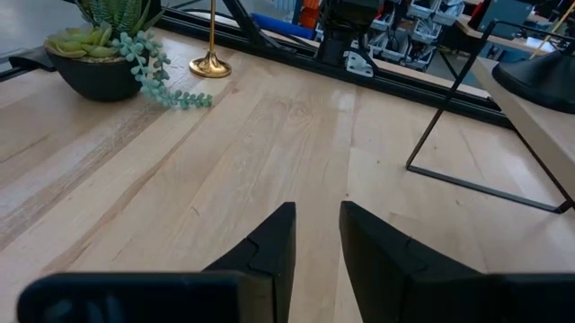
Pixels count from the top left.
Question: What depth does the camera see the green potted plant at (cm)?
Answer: About 30.9 cm.

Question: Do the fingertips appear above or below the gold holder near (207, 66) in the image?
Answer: Below.

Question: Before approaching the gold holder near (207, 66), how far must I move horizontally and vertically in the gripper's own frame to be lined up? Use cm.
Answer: 14.3 cm to the left and 4.0 cm up.

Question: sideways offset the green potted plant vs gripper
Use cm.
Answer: 21.0 cm to the left.

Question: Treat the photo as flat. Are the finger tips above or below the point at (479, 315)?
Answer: Above.

